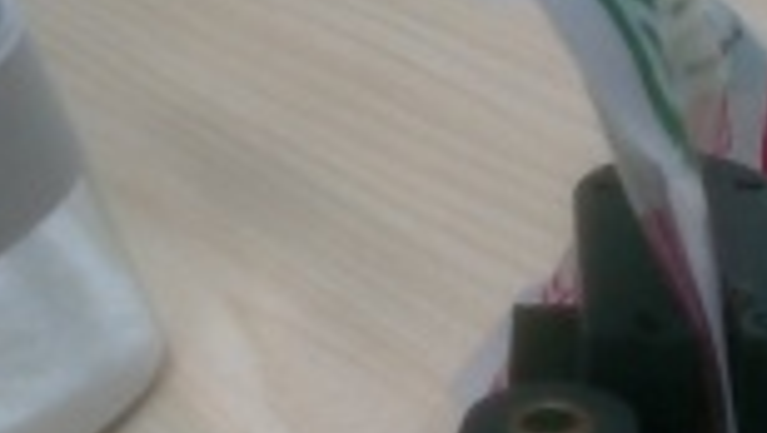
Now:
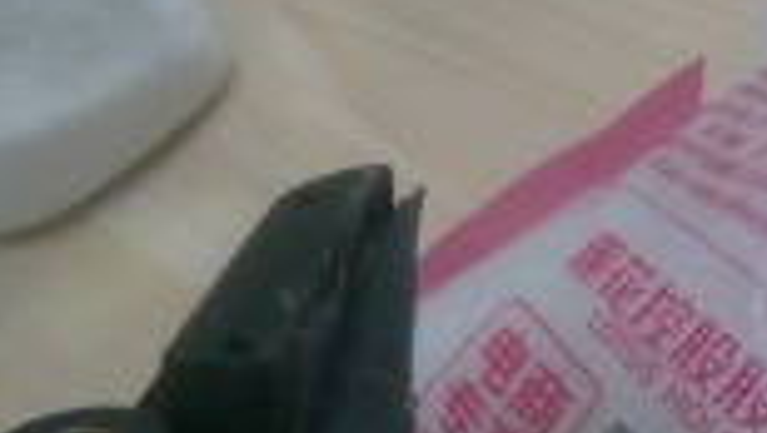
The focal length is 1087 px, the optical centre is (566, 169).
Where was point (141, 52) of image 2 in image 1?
[74, 368]
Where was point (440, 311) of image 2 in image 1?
out of view
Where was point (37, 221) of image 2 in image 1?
out of view
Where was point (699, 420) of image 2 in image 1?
out of view
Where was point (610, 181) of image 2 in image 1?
out of view
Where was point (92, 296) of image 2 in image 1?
out of view
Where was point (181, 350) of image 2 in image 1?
on the gripper
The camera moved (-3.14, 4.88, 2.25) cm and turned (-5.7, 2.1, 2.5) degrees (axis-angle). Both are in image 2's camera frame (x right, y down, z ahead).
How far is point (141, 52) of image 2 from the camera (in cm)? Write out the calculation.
In image 1: (74, 368)
Lens distortion: small
Without the rotation = (74, 368) rotated by (5.7, -2.1, -2.5) degrees = (39, 282)
Disparity in y = 282 - 52 = 230 px
Pixels from centre = 282 - 169 = 113 px
Depth = (focal length * move down - pixels from centre * move ahead) / disparity = (1087 * 4.88 - 113 * 2.25) / 230 = (5304.56 - 254.25) / 230 = 5050.31 / 230 = 22.0 cm
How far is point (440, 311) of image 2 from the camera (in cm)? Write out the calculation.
In image 1: out of view, so can't triangulate
Estimated depth ~ 16.2 cm
